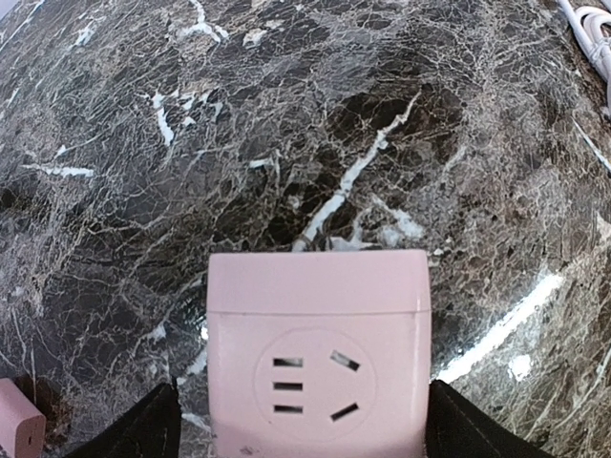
Aiming the tool tip at the pink cube socket without moving forward requires 0.2 centimetres to the right and 2.8 centimetres up.
From the lens, the pink cube socket is about 7.6 centimetres away.
